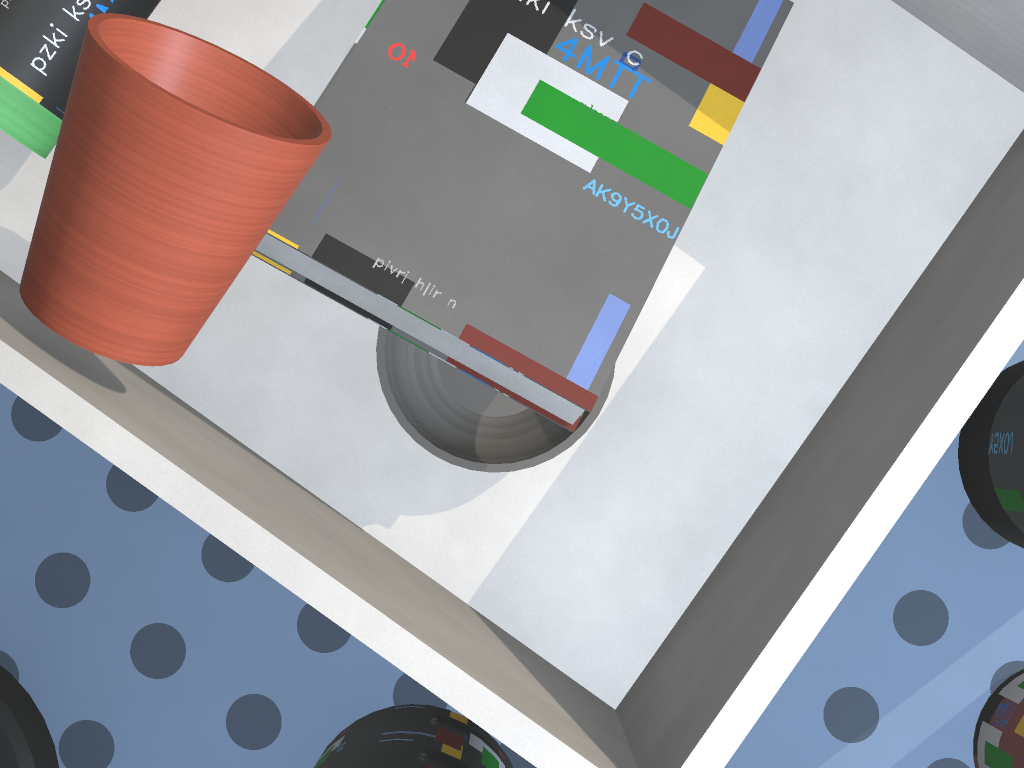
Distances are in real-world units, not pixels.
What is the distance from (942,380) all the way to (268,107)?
0.221 m

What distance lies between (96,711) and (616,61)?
30.9 cm

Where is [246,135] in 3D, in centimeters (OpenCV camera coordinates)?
(-7.3, -6.9, 44.8)

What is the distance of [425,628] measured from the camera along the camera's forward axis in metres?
0.474

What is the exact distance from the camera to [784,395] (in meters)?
0.615

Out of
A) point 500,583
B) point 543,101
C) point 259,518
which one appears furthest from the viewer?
point 500,583

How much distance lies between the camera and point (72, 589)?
0.615m

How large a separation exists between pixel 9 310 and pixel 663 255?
0.215 metres

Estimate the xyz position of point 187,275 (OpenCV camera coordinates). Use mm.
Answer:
(-94, -32, 472)

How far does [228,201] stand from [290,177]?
0.021 metres

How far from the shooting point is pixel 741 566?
561mm

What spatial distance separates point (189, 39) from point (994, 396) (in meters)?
0.310

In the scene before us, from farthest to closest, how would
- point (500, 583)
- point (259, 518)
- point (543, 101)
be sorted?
1. point (500, 583)
2. point (543, 101)
3. point (259, 518)

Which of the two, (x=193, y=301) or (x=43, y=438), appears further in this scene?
(x=43, y=438)

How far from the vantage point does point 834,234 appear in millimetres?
617

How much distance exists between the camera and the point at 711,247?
61.7cm

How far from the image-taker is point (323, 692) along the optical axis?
0.613m

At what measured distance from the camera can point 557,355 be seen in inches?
20.62

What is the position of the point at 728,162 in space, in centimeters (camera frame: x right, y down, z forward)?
(8.2, -8.4, 61.8)

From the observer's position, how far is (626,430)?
614mm

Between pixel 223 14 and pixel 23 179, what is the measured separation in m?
0.099
